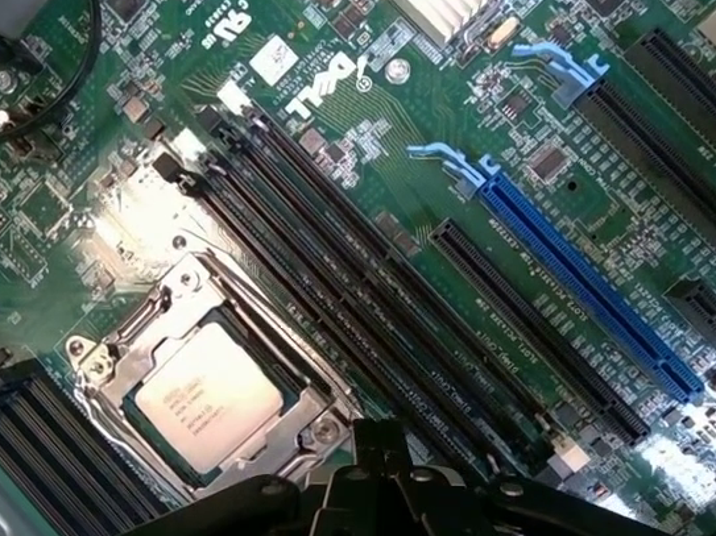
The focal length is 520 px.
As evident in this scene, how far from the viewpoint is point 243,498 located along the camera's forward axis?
95 millimetres

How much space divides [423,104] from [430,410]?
0.323ft

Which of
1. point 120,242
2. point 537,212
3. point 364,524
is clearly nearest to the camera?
point 364,524

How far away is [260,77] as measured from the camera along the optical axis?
0.172m

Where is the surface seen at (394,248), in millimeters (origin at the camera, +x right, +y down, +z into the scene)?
(12, -6, 170)

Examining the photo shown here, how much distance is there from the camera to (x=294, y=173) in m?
0.170

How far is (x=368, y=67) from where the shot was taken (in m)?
0.169

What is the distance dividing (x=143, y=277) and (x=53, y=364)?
0.049 m

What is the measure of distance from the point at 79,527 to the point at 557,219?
7.80 inches

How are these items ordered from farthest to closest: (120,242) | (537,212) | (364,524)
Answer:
(120,242)
(537,212)
(364,524)

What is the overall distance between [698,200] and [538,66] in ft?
0.201

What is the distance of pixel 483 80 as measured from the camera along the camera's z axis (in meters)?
0.166

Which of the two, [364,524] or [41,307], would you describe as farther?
[41,307]

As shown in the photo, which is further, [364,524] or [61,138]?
[61,138]

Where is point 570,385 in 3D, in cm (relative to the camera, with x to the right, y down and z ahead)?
(6.7, 3.7, 16.4)

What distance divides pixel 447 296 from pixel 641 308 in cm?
6.0

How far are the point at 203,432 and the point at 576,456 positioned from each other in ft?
0.382

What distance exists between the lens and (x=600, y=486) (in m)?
0.168

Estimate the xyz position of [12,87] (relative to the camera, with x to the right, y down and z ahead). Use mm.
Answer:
(-123, -65, 179)

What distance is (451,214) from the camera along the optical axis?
0.554ft

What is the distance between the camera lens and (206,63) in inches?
6.84

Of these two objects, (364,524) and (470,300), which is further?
(470,300)

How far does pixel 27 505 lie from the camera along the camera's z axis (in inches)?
7.20
